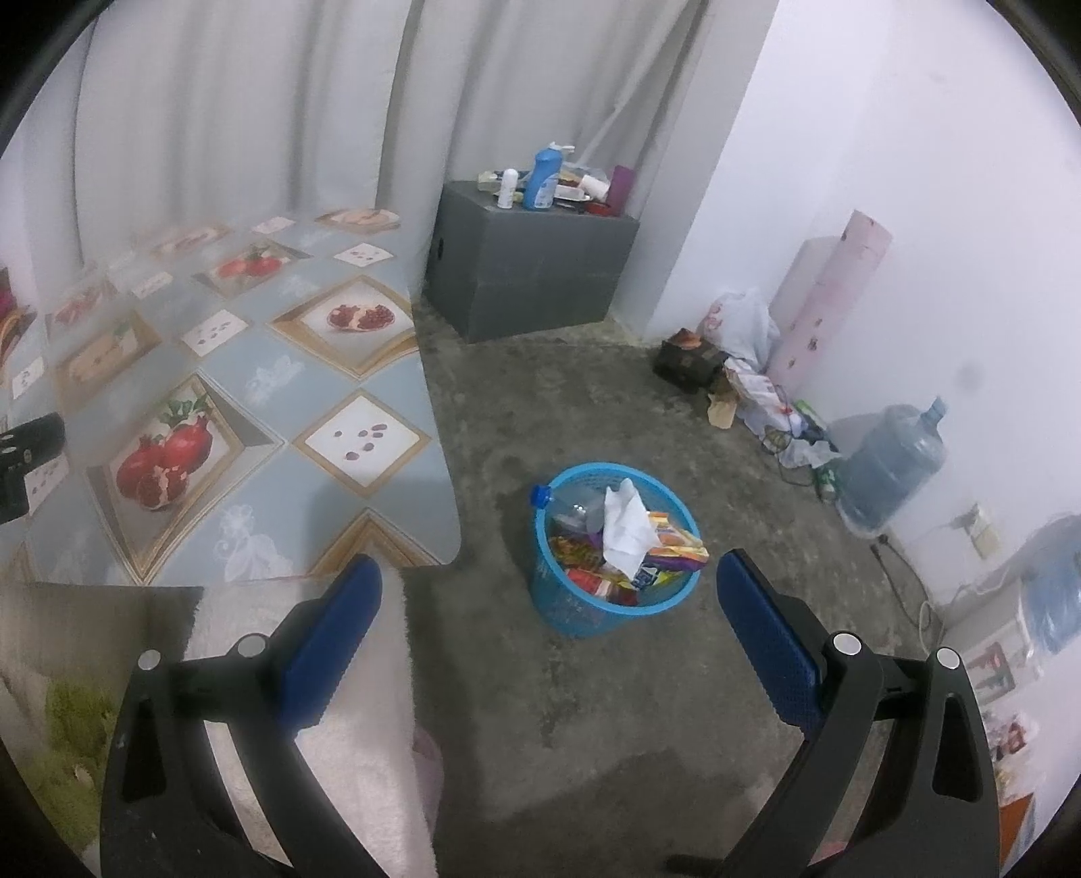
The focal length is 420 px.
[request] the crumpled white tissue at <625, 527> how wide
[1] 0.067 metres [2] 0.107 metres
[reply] 1
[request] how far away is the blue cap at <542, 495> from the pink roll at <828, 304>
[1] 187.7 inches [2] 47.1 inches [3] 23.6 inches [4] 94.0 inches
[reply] 2
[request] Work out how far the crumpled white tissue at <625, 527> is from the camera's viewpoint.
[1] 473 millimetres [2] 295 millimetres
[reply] 1
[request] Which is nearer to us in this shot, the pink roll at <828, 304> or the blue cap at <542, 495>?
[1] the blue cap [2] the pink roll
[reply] 1
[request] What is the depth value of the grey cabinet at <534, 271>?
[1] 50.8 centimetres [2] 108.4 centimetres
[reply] 2
